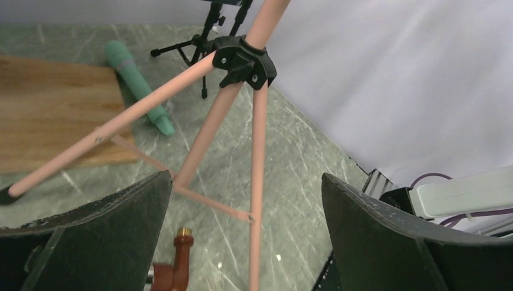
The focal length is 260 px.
As seen from the camera, a string stretched from the gripper to the mint-green microphone at (136, 85) would run in which direction, right or left? Format: JSON
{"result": "left"}
To shove the mint-green microphone at (136, 85) toward the middle of the image, which side of it do you press on, right or left? Format: JSON
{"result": "left"}
